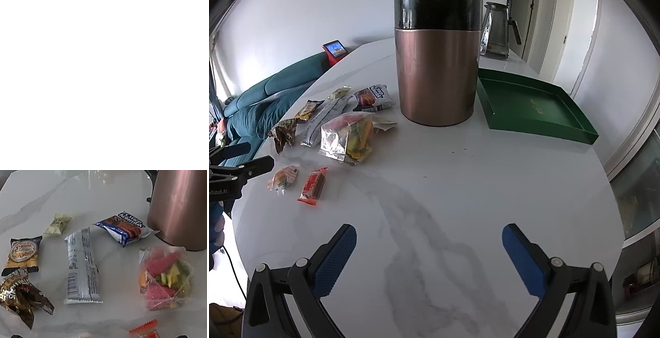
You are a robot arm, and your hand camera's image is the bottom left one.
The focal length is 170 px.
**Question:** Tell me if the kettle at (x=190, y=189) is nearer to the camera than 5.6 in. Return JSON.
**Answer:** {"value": false}

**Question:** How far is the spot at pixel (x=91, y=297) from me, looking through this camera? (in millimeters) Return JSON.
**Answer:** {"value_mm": 208}

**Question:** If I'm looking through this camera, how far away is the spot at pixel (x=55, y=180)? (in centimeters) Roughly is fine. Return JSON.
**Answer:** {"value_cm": 56}

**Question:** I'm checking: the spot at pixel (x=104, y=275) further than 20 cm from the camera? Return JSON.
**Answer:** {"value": true}

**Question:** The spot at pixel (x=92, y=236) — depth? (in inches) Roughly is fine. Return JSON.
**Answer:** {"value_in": 13}

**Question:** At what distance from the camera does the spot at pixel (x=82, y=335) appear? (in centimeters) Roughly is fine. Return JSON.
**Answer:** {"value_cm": 19}

